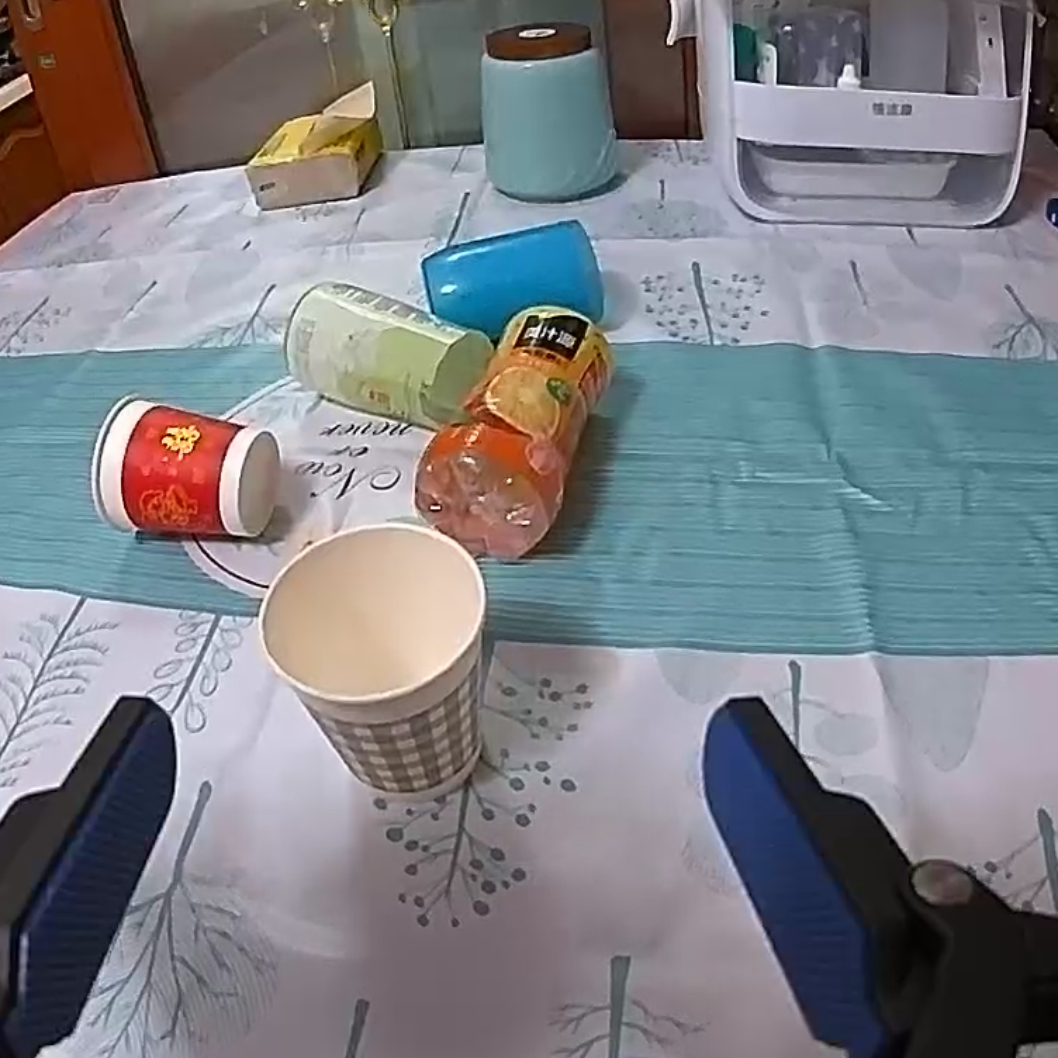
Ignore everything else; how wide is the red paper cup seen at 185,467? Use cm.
Probably around 6 cm.
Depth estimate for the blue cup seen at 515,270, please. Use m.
Somewhere near 0.49 m.
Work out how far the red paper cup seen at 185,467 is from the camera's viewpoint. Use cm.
I'd say 40 cm.
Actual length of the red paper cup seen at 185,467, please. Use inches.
4 in end to end.
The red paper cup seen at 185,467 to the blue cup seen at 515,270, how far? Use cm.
Roughly 22 cm.
